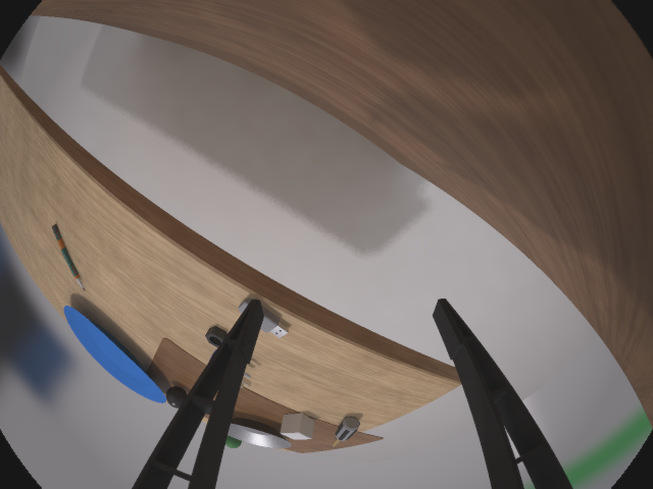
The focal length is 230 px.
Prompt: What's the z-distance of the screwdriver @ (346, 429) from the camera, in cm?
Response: It's about 24.9 cm away.

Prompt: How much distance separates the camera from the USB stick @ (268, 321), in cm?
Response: Roughly 17.0 cm.

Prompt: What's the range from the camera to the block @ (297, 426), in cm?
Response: Estimated at 25.4 cm.

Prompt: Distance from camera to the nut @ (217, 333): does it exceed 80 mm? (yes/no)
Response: yes

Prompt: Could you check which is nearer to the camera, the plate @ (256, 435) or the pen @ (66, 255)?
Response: The pen is nearer the lens.

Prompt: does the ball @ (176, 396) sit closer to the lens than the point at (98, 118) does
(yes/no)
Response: yes

